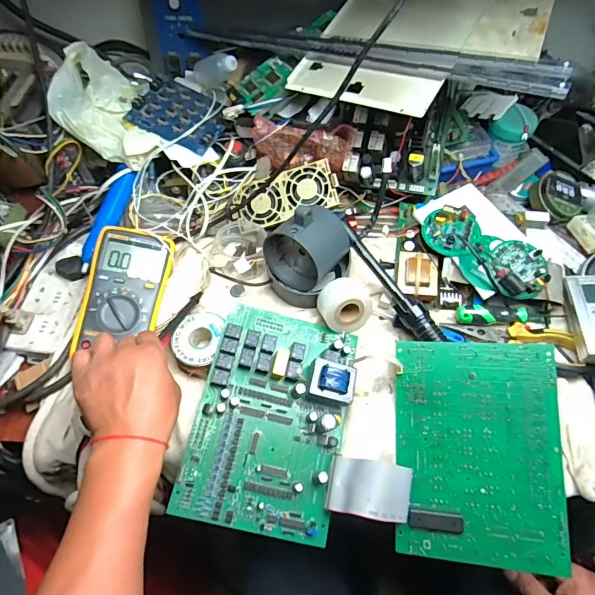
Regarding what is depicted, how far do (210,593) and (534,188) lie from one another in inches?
41.31

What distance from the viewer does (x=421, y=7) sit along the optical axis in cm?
51.1

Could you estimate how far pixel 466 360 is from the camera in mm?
452

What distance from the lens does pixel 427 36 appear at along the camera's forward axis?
48.8 cm

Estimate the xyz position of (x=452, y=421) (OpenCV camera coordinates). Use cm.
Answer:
(16.5, 13.2, 44.4)

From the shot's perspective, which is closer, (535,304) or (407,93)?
(407,93)

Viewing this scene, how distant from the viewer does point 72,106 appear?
21.80 inches

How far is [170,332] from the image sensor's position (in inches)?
19.24

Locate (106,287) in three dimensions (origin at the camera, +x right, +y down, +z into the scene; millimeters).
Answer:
(-224, -11, 488)

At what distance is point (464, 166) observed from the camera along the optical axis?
59.3cm

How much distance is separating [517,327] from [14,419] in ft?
1.969

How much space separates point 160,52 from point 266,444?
591mm

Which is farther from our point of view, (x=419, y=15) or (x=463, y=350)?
(x=419, y=15)

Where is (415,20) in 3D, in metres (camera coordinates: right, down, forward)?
(0.142, -0.335, 0.502)

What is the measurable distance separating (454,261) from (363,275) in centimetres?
11.4

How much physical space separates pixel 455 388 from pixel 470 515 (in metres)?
0.127

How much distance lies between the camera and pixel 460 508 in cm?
42.5

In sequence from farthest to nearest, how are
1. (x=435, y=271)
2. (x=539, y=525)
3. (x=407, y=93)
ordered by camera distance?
(x=435, y=271)
(x=407, y=93)
(x=539, y=525)

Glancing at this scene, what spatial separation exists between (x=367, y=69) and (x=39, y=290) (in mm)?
494

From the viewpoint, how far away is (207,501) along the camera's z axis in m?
0.406

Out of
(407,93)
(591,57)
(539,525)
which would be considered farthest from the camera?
(591,57)

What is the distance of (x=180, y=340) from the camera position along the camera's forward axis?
480 mm

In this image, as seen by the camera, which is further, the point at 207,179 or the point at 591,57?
the point at 591,57
